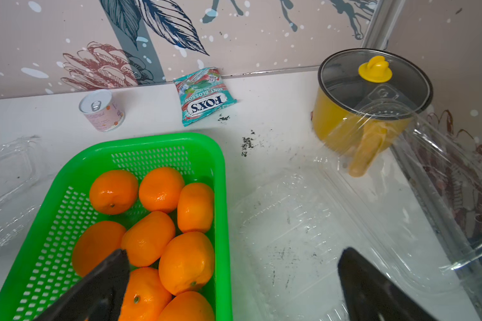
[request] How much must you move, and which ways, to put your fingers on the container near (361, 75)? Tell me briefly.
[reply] Shift 209 millimetres right, 16 millimetres up and 299 millimetres forward.
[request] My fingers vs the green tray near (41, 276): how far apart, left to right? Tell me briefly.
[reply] 253 millimetres left, more or less.
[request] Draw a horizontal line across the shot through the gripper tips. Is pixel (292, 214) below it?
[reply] No.
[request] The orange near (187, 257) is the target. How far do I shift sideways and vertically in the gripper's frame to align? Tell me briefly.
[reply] Shift 60 millimetres left and 162 millimetres down.
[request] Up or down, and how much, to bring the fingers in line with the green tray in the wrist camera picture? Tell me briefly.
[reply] The green tray is 189 millimetres down.
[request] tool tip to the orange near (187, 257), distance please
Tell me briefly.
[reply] The fingertips are 208 millimetres from the orange near (187, 257).
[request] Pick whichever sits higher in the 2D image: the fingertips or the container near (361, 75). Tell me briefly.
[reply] The container near (361, 75) is higher in the 2D image.
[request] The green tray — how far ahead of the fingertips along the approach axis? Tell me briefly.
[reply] Something like 108 millimetres.
